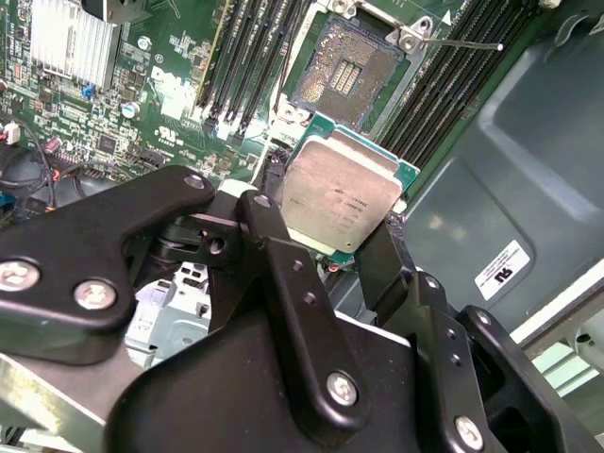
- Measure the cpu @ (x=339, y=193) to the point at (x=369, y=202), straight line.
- 12 mm
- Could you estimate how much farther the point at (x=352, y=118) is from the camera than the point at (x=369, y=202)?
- 103 mm
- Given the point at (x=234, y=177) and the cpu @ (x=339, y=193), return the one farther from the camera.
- the point at (x=234, y=177)
